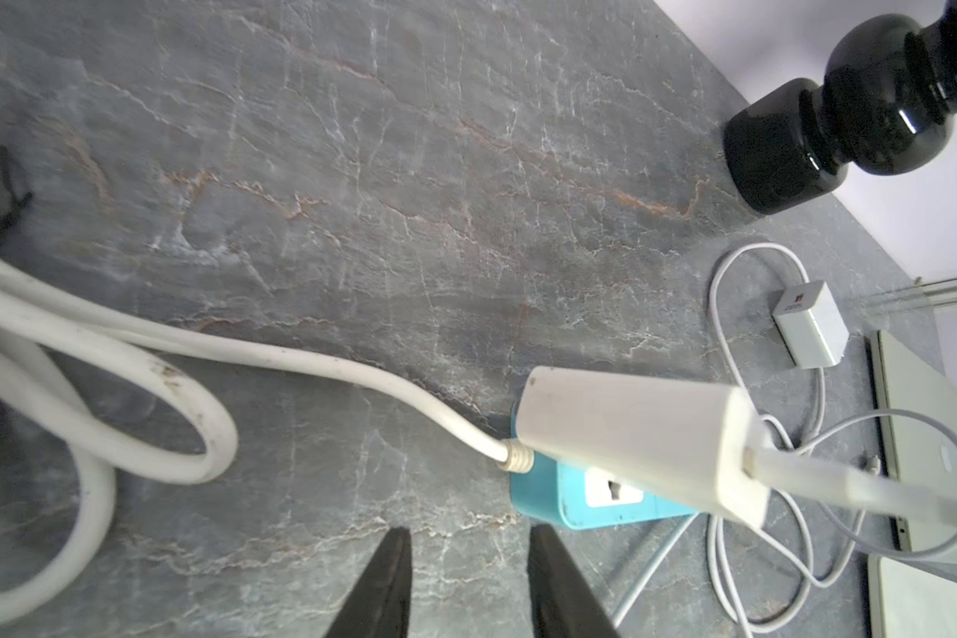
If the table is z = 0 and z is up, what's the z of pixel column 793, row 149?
43 millimetres

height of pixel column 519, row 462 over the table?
15 millimetres

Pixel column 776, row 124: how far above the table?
37 millimetres

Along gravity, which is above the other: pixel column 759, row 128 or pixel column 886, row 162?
pixel column 886, row 162

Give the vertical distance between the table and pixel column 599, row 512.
31 millimetres

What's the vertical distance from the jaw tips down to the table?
57 millimetres

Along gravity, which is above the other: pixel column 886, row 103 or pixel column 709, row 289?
pixel column 886, row 103

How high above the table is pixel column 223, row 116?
0 millimetres

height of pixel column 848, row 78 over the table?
80 millimetres

